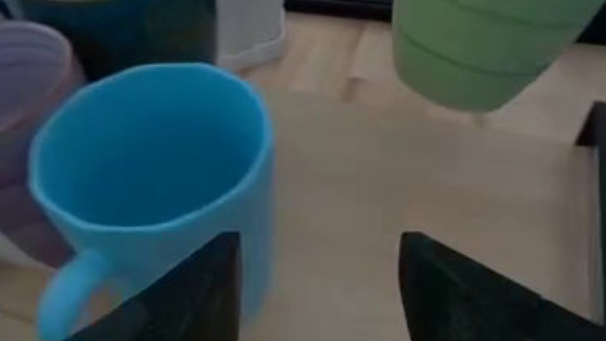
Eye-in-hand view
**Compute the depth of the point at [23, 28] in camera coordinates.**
I'd estimate 22.7 centimeters.

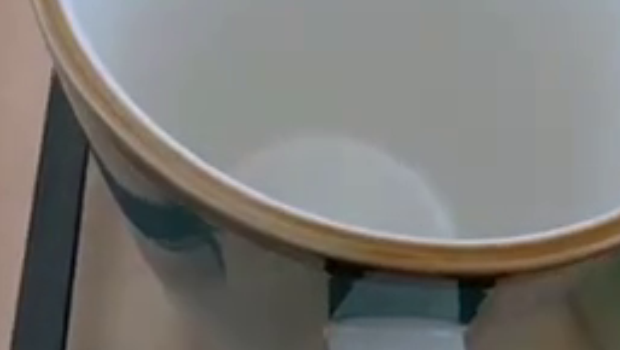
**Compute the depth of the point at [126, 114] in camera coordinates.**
I'd estimate 8.1 centimeters.

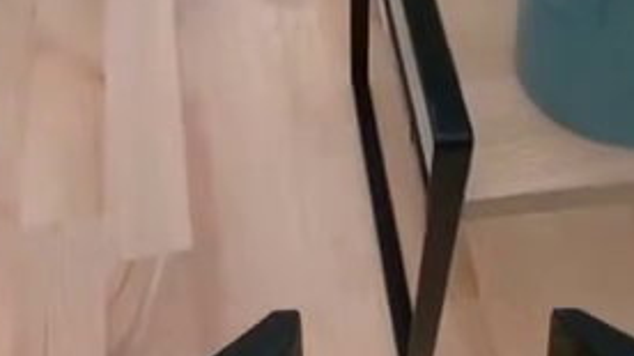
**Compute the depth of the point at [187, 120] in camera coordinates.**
I'd estimate 45.9 centimeters.

